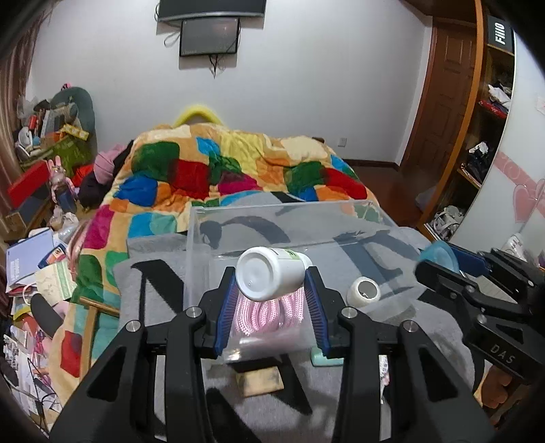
What distance is there between the grey blanket at column 153, row 293 and the colourful quilt at column 238, row 170?
a: 24.1 centimetres
b: 57.9 centimetres
c: 37.3 centimetres
d: 89.7 centimetres
Answer: b: 57.9 centimetres
Is it the white bottle at column 269, row 278 or the tan block at column 260, row 382 that's farther from the camera?
a: the tan block
b: the white bottle
Answer: a: the tan block
Tell me the distance from the camera to the grey blanket at column 153, row 293.
a: 99.2 centimetres
b: 9.6 centimetres
c: 45.6 centimetres
d: 20.9 centimetres
Answer: d: 20.9 centimetres
How far from the camera would you say the white tape roll at column 363, row 292 is?
a: 14.6 centimetres
b: 22.4 centimetres
c: 34.3 centimetres
Answer: b: 22.4 centimetres
Tell me how far into the scene the colourful quilt at column 238, row 170 sits, measured from the camera.
a: 72.4 centimetres
b: 47.0 centimetres
c: 30.5 centimetres
Answer: a: 72.4 centimetres
